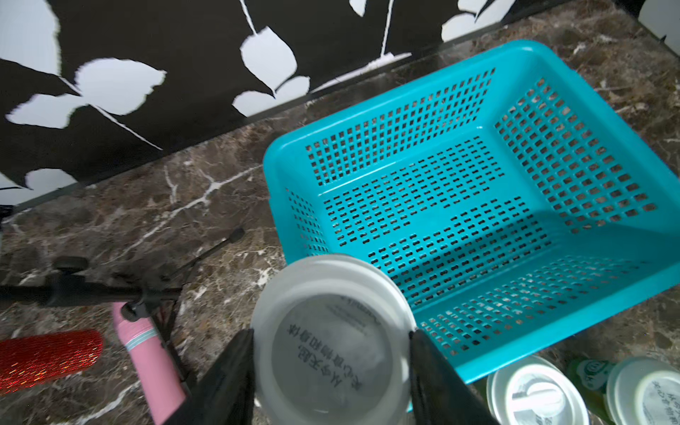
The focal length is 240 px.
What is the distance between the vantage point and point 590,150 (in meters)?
0.255

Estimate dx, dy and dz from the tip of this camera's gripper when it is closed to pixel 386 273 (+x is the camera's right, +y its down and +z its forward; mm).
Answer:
(68, 31, 215)

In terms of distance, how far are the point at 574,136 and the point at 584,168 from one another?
0.035 m

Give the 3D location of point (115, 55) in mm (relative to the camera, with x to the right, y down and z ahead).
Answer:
(-269, -175, 293)

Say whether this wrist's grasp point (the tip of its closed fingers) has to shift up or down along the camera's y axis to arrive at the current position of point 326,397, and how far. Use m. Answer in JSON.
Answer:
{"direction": "down", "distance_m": 0.019}

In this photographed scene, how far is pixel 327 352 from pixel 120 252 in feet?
1.351

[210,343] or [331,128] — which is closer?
[331,128]

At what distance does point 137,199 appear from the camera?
0.382m

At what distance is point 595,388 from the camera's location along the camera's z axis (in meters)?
0.226

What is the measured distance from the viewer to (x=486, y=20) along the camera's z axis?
44.1 centimetres

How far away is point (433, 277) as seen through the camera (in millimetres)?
305

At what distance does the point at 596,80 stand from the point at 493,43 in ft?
0.534

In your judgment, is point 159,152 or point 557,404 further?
point 159,152

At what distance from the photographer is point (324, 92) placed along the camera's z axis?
42.2 centimetres

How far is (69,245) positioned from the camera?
1.207ft

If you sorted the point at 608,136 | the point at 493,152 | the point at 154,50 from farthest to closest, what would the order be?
the point at 493,152 → the point at 154,50 → the point at 608,136

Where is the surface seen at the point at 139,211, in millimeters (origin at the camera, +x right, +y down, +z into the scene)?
(-306, 7, 376)

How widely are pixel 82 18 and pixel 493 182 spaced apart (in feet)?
1.722

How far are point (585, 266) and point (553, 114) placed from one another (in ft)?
0.532

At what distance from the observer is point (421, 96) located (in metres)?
0.280

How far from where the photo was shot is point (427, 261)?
1.018ft

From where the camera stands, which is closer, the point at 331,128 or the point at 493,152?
the point at 331,128

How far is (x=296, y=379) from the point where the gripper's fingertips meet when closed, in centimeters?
1.9

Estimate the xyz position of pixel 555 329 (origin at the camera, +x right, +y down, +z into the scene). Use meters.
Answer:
(0.175, 0.091, 0.188)

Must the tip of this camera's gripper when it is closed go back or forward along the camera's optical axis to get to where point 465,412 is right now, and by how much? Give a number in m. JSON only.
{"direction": "back", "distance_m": 0.037}

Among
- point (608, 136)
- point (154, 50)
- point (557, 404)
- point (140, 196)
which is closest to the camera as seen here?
point (557, 404)

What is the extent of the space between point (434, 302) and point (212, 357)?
0.286m
